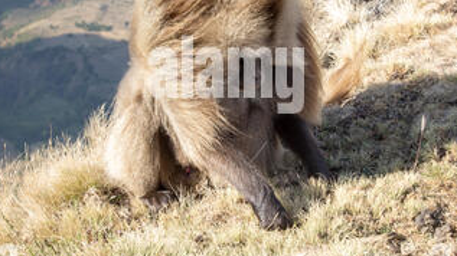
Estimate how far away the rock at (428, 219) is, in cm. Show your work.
Edges: (413, 218), (444, 218)
Physical size ~ 20.0 cm
Apparent size = 444 - 413 = 31 px
Focal length ~ 530 px
Depth = focal length * physical size / apparent size = 530 * 20.0 / 31 = 341.9 cm
